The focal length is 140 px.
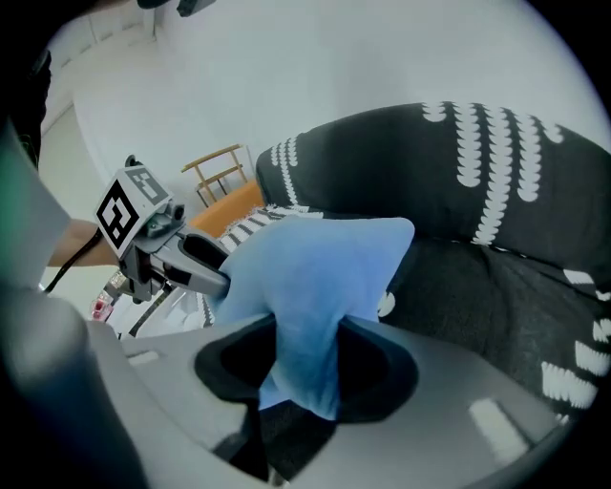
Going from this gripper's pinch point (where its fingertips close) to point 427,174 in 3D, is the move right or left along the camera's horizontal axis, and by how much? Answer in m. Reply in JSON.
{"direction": "right", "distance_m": 0.262}

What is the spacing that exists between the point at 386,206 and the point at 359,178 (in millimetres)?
105

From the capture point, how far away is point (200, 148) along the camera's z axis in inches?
40.79

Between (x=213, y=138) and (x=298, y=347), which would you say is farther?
(x=213, y=138)

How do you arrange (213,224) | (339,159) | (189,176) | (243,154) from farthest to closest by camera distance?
(189,176)
(243,154)
(213,224)
(339,159)

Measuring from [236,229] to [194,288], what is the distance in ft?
1.927

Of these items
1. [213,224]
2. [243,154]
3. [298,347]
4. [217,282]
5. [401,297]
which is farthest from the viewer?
[243,154]

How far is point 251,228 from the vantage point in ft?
2.029

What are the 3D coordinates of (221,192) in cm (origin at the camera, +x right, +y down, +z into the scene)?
(-86.3, -53.8, 130.3)

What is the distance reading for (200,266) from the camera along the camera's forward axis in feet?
0.485

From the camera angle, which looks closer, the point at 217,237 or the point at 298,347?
the point at 298,347

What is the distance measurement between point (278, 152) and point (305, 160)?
0.564ft

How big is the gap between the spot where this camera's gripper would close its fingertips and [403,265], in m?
0.264

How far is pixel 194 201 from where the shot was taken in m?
1.169

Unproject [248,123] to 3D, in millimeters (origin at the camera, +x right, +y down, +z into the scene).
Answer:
(-303, -645, 604)

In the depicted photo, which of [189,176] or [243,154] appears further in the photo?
[189,176]

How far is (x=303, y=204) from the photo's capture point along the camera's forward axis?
1.944 ft

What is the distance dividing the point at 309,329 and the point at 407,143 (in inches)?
14.74

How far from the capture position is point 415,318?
18.6cm

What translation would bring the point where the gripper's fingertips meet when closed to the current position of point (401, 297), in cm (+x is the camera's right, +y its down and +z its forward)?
(17.6, 4.0, 11.5)

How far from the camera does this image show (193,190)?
1.133 meters

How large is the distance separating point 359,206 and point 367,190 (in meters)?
0.056

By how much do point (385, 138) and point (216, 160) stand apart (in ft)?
4.952

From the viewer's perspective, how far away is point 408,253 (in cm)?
28.2

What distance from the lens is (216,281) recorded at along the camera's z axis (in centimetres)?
14.9

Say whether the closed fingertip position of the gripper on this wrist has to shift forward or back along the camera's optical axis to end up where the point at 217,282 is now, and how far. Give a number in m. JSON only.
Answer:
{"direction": "forward", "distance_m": 0.043}

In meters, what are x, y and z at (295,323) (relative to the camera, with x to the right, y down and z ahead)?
(-0.007, 0.050, 0.085)
